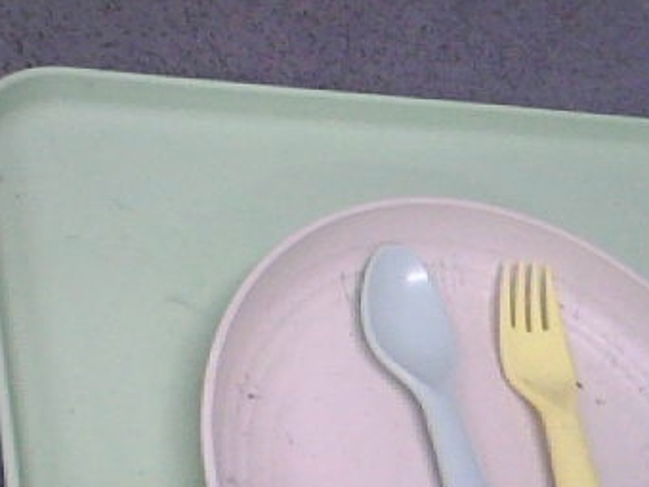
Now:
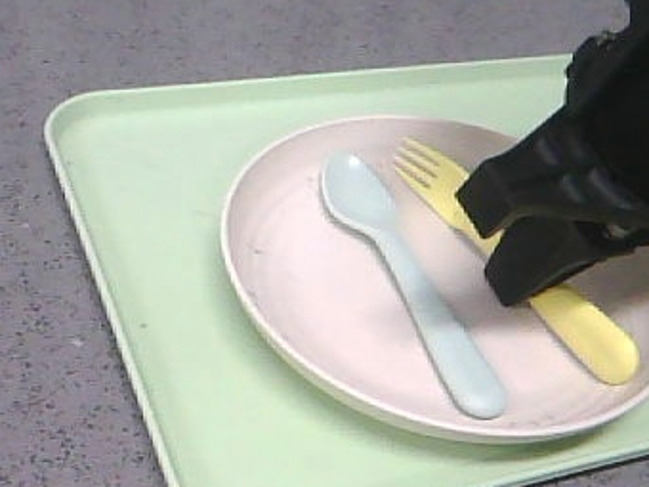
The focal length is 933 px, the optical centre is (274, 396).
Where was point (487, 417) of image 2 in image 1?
out of view
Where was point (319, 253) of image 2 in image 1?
[337, 401]
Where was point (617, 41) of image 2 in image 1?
moved
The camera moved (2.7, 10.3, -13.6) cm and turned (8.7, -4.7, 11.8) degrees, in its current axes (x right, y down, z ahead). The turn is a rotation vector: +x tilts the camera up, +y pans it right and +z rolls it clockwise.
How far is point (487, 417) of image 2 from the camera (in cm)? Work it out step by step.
In image 1: out of view, so can't triangulate
Estimated depth ≈ 36.3 cm
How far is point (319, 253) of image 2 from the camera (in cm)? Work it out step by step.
In image 1: (337, 401)
Lens distortion: small
Without the rotation = (337, 401) rotated by (-8.7, 4.7, -11.8) degrees = (430, 522)
Parallax in y = 522 − 253 = 269 px
Pixels from centre = 522 − 396 = 126 px
Depth = (focal length × move down − pixels from centre × move ahead) / parallax = (933 × 10.3 − 126 × (-13.6)) / 269 = (9609.9 − (-1713.6)) / 269 = 11323.5 / 269 = 42.1 cm
